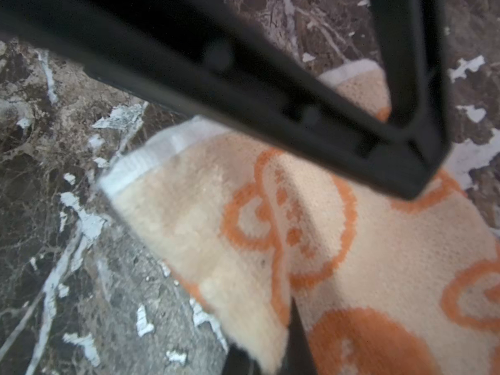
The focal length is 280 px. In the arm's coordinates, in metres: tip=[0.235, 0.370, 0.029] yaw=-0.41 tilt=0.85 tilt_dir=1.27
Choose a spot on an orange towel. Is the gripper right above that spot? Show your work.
Orange towel: pixel (366, 250)
Where the gripper would land: (270, 306)
Offset right in the image ≈ 0.038 m
Offset up in the image ≈ 0.019 m
Image right, in the arm's axes = (cos(yaw), sin(yaw)) = (cos(-0.41), sin(-0.41)) = (0.917, -0.399)
Image up, in the arm's axes = (-sin(yaw), cos(yaw)) = (0.399, 0.917)
Move = offset right * image right + offset up * image up = 0.038 * (0.917, -0.399) + 0.019 * (0.399, 0.917) = (0.042, 0.002) m
New position = tip + move = (0.235, 0.370) + (0.042, 0.002) = (0.277, 0.372) m
Length of the move = sqrt(0.042^2 + 0.002^2) = 0.042 m
Lined up (within 0.02 m)? 0.042 >= 0.02, so no
